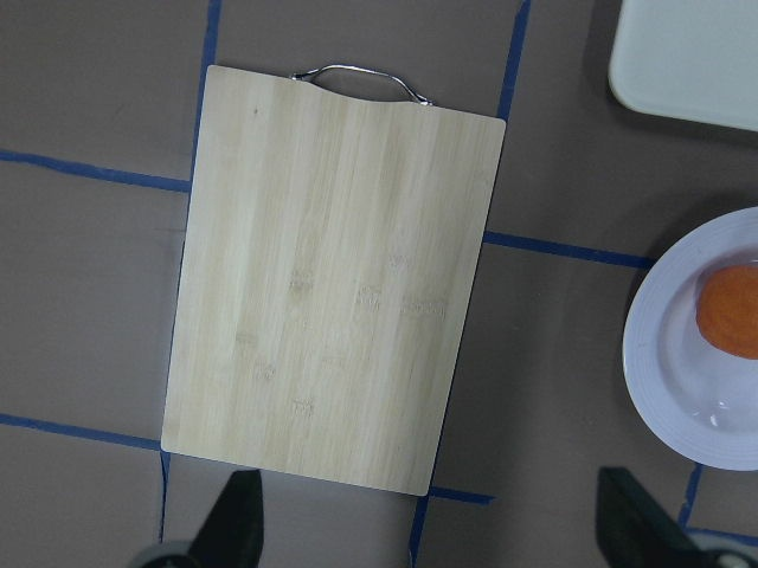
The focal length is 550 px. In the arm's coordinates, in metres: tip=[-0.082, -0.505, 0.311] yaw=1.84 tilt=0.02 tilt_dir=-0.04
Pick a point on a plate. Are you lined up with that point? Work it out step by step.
Plate: pixel (693, 391)
Going straight down, the gripper lands at: (401, 306)
Gap right in the picture: about 0.251 m
Gap up in the picture: about -0.080 m
Picture right, in the arm's axes = (cos(yaw), sin(yaw)) = (cos(1.84), sin(1.84)) = (-0.266, 0.964)
Picture up, in the arm's axes = (-sin(yaw), cos(yaw)) = (-0.964, -0.266)
Move = gap right * picture right + gap up * picture up = 0.251 * (-0.266, 0.964) + (-0.080) * (-0.964, -0.266) = (0.010, 0.263) m
Target = tip + move = (-0.082, -0.505) + (0.010, 0.263) = (-0.072, -0.242) m
Distance to move = sqrt(0.010^2 + 0.263^2) = 0.263 m
Lined up (within 0.02 m)? 0.263 >= 0.02, so no
